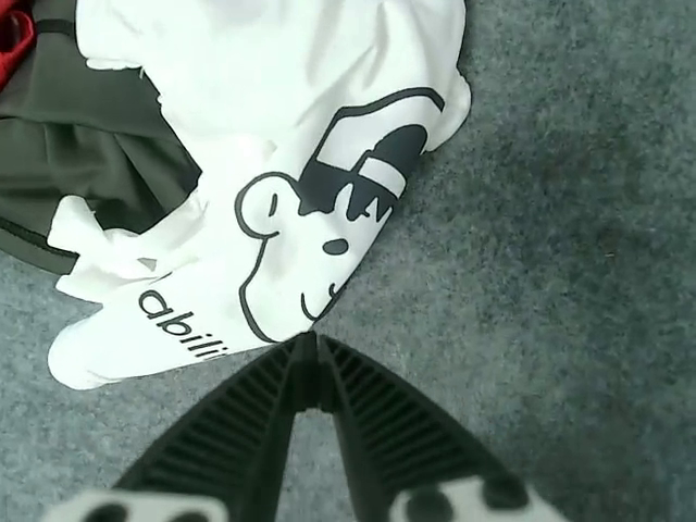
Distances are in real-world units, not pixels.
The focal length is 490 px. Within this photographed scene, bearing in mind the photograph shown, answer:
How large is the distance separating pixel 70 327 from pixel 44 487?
0.11 m

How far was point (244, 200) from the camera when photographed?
0.18 meters

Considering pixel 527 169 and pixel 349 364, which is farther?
pixel 527 169

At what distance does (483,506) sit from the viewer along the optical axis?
71 millimetres

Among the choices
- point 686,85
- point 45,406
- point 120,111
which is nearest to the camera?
point 120,111

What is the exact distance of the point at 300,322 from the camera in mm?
218

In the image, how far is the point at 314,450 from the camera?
0.26m

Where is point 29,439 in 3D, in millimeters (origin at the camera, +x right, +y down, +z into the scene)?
(-176, 99, 273)

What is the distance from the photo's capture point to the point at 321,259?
0.21 metres

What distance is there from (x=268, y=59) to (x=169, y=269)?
93mm

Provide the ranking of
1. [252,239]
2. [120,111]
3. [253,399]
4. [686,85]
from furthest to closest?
[686,85] > [120,111] > [252,239] > [253,399]

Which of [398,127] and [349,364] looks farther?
[398,127]

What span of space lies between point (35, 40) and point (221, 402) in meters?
0.22

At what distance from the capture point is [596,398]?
247 millimetres

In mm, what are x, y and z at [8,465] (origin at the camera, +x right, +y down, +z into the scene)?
(-190, 115, 275)

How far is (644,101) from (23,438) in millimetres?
371

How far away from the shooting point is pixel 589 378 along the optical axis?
0.25 m

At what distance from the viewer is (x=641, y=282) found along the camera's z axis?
0.796 ft

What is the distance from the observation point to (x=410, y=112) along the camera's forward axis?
196mm

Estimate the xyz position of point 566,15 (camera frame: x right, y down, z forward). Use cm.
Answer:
(10.7, -12.0, 24.0)

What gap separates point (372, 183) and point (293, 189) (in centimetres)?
3.5

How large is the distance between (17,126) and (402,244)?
0.19m

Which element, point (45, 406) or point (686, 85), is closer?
point (686, 85)
